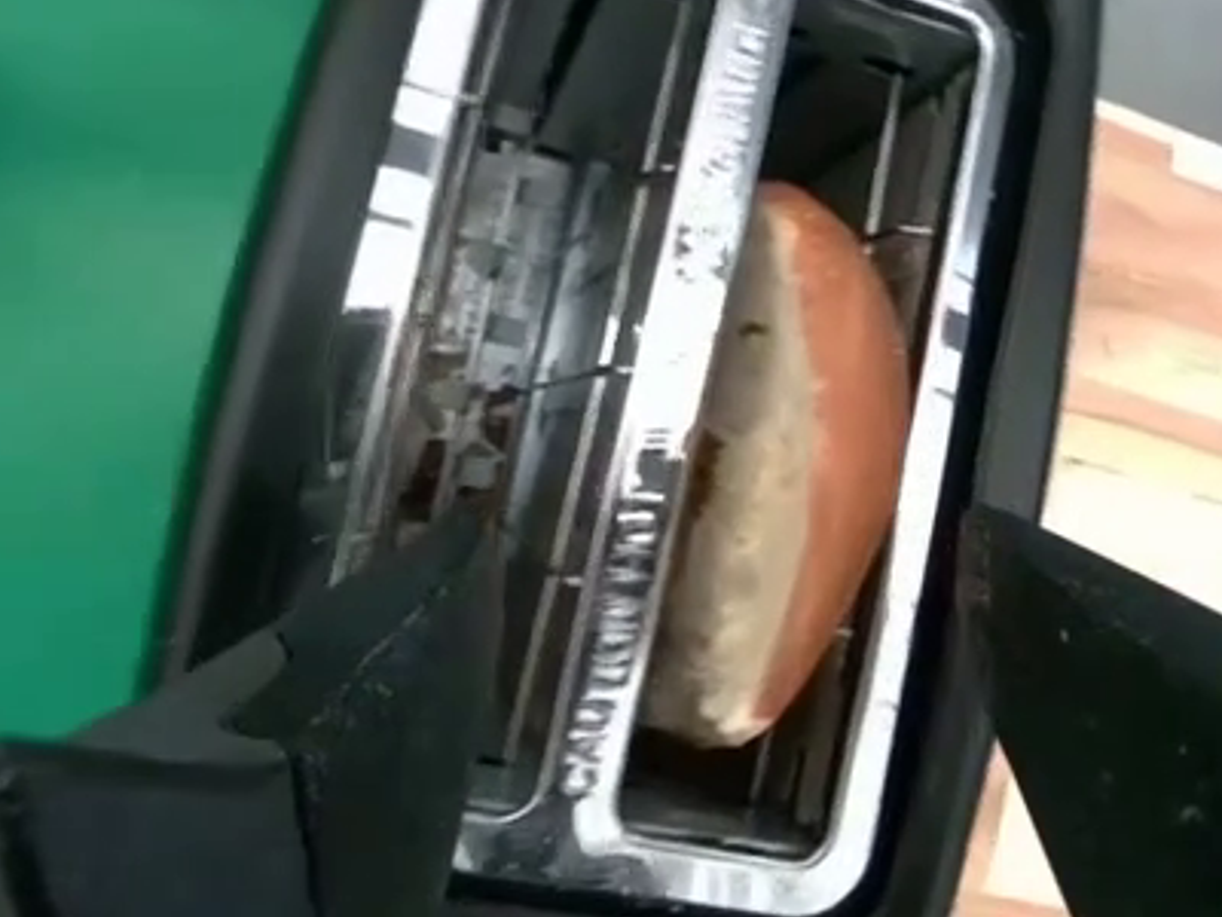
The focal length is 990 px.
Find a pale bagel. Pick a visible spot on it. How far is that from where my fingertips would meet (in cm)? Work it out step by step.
Where the fingertips would meet: pixel (741, 549), depth ~ 10.9 cm
Pale bagel: pixel (804, 450), depth ~ 14.9 cm
Ahead = object depth - fingertip depth = 14.9 - 10.9 = 4.0 cm
Right of the fingertips ~ 1.4 cm
Down from the fingertips ~ -0.8 cm
Straight-line distance = sqrt(ahead**2 + right**2 + down**2) = sqrt(4.0**2 + 1.4**2 + (-0.8)**2) = 4.3 cm
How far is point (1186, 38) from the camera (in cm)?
140.1
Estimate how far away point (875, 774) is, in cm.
14.9
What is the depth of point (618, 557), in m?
0.144
